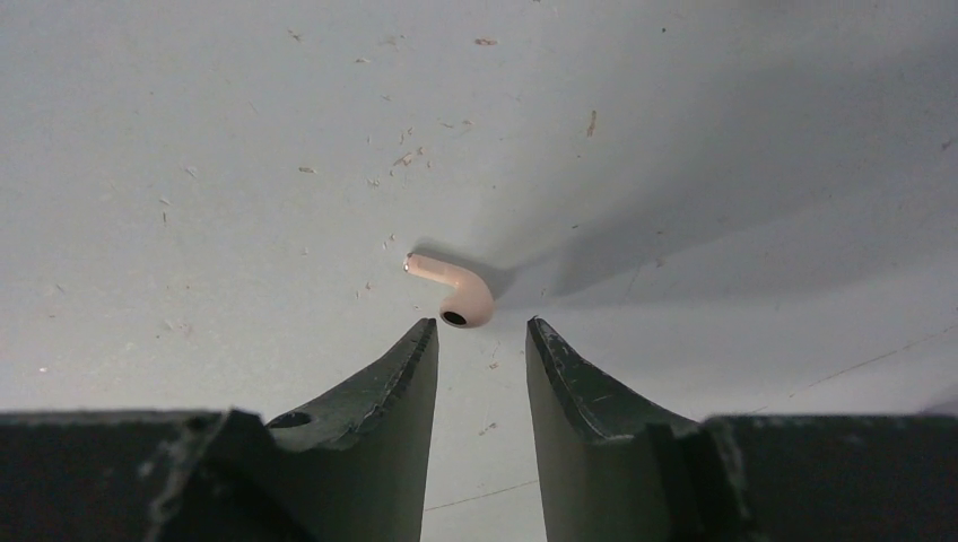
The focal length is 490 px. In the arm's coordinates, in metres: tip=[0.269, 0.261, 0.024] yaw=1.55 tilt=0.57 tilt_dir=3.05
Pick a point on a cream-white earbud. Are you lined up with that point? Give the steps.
Cream-white earbud: at (467, 309)
Spot straight below the gripper: (480, 318)
Error right in the picture ≈ -0.004 m
Error up in the picture ≈ 0.003 m
Picture right, in the arm's axes = (cos(yaw), sin(yaw)) = (cos(1.55), sin(1.55)) = (0.021, 1.000)
Picture up, in the arm's axes = (-sin(yaw), cos(yaw)) = (-1.000, 0.021)
Move = error right * picture right + error up * picture up = -0.004 * (0.021, 1.000) + 0.003 * (-1.000, 0.021) = (-0.003, -0.004) m
Target = tip + move = (0.269, 0.261) + (-0.003, -0.004) = (0.266, 0.257) m
Length of the move = sqrt((-0.003)^2 + (-0.004)^2) = 0.005 m
Lined up (within 0.02 m)? 0.005 < 0.02, so yes
